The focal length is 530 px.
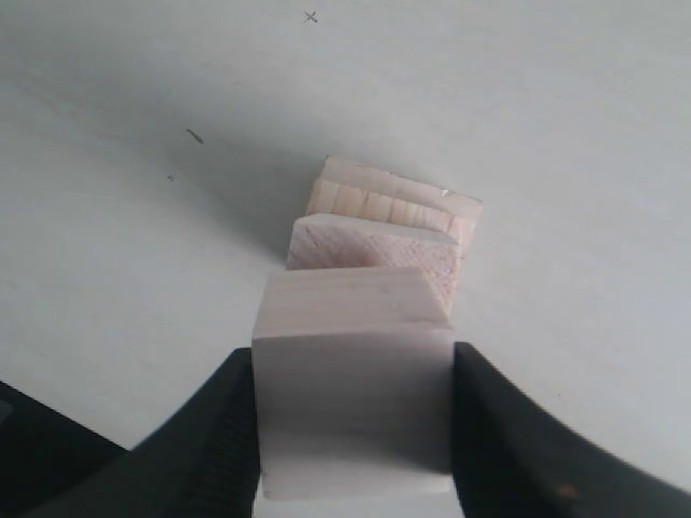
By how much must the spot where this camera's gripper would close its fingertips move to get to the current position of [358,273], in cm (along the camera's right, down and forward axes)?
(0.2, -2.4, 1.8)

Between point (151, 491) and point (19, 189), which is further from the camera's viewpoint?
point (19, 189)

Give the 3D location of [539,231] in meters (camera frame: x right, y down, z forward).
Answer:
(0.119, -0.004, 0.325)

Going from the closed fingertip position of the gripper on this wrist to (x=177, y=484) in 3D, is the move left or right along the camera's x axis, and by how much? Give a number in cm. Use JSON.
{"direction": "left", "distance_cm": 2.3}

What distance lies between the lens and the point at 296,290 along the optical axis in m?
0.13

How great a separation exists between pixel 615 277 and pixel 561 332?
0.05 meters

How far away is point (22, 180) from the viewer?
0.36 metres

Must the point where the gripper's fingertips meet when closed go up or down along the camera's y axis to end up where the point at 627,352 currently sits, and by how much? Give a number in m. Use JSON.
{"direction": "down", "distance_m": 0.036}

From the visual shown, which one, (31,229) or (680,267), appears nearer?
(680,267)

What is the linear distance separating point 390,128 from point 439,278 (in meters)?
0.20

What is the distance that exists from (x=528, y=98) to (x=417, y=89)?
6.6cm

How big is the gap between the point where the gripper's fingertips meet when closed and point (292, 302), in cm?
2.3

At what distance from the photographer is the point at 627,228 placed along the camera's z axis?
0.32 metres

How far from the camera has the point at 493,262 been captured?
330 mm

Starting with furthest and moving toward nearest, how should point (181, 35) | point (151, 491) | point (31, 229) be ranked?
point (31, 229) → point (181, 35) → point (151, 491)

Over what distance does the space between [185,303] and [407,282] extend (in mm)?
259

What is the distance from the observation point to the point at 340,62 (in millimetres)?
333

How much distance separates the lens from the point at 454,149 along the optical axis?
0.33 m

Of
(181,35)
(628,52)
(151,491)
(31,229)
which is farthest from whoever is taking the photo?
(31,229)

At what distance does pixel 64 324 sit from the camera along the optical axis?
369 millimetres

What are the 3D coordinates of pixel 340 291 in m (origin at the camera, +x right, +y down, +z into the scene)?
(-0.001, 0.013, 0.127)

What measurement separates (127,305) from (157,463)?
0.31 metres

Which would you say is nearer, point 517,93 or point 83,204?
point 517,93

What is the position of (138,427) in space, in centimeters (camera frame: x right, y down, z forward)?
(-14.0, 13.1, 36.8)

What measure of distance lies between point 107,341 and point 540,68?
0.33m

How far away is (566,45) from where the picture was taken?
31.6 centimetres

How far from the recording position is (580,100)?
31.7 centimetres
